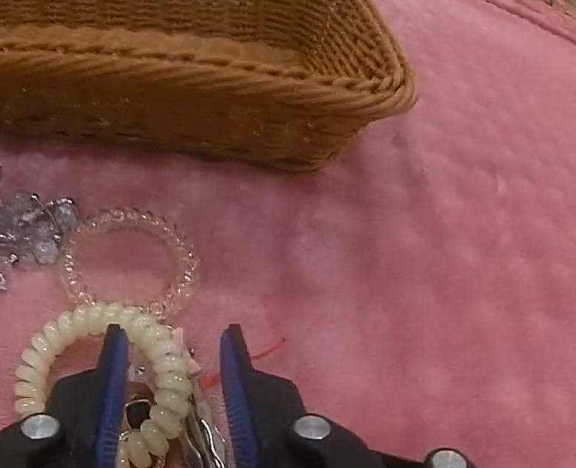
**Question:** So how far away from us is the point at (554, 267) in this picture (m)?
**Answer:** ~0.221 meters

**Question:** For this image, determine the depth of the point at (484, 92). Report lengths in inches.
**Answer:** ~14.8 inches

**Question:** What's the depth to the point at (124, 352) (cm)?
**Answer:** ~9.9 centimeters

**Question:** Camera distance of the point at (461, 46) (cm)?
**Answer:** ~46.8 centimeters

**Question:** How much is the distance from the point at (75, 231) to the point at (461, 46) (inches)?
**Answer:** ~18.5 inches

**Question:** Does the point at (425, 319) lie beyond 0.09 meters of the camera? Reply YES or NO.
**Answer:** YES

